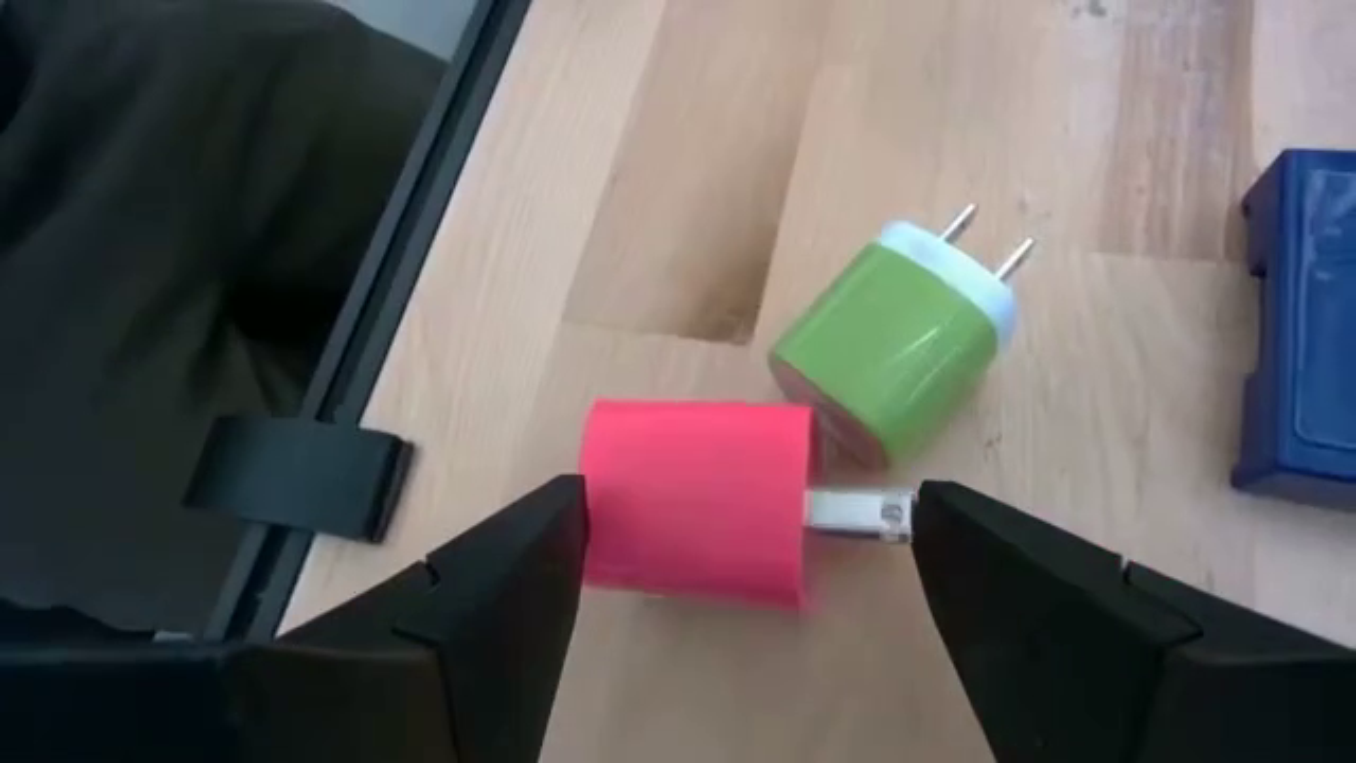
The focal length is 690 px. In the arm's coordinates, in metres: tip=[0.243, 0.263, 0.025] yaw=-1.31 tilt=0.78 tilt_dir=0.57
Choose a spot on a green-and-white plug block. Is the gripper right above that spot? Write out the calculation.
Green-and-white plug block: at (890, 338)
Spot straight below the gripper: (749, 499)
Error right in the picture ~ 0.024 m
Error up in the picture ~ 0.025 m
Picture right, in the arm's axes = (cos(yaw), sin(yaw)) = (cos(-1.31), sin(-1.31)) = (0.258, -0.966)
Picture up, in the arm's axes = (-sin(yaw), cos(yaw)) = (0.966, 0.258)
Move = error right * picture right + error up * picture up = 0.024 * (0.258, -0.966) + 0.025 * (0.966, 0.258) = (0.030, -0.017) m
Target = tip + move = (0.243, 0.263) + (0.030, -0.017) = (0.273, 0.246) m
Distance to move = sqrt(0.030**2 + (-0.017)**2) = 0.034 m
Lined up (within 0.02 m)? 0.034 >= 0.02, so no
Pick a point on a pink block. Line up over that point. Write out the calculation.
Pink block: at (700, 505)
Spot straight below the gripper: (749, 499)
Error right in the picture ~ -0.009 m
Error up in the picture ~ -0.001 m
Picture right, in the arm's axes = (cos(yaw), sin(yaw)) = (cos(-1.31), sin(-1.31)) = (0.258, -0.966)
Picture up, in the arm's axes = (-sin(yaw), cos(yaw)) = (0.966, 0.258)
Move = error right * picture right + error up * picture up = -0.009 * (0.258, -0.966) + (-0.001) * (0.966, 0.258) = (-0.003, 0.008) m
Target = tip + move = (0.243, 0.263) + (-0.003, 0.008) = (0.240, 0.271) m
Distance to move = sqrt((-0.003)**2 + 0.008**2) = 0.009 m
Lined up already (within 0.02 m)? 0.009 < 0.02, so yes
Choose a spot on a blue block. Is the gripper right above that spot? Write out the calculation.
Blue block: at (1295, 318)
Spot straight below the gripper: (749, 499)
Error right in the picture ~ 0.087 m
Error up in the picture ~ 0.027 m
Picture right, in the arm's axes = (cos(yaw), sin(yaw)) = (cos(-1.31), sin(-1.31)) = (0.258, -0.966)
Picture up, in the arm's axes = (-sin(yaw), cos(yaw)) = (0.966, 0.258)
Move = error right * picture right + error up * picture up = 0.087 * (0.258, -0.966) + 0.027 * (0.966, 0.258) = (0.049, -0.077) m
Target = tip + move = (0.243, 0.263) + (0.049, -0.077) = (0.292, 0.186) m
Distance to move = sqrt(0.049**2 + (-0.077)**2) = 0.091 m
Lined up (within 0.02 m)? 0.091 >= 0.02, so no
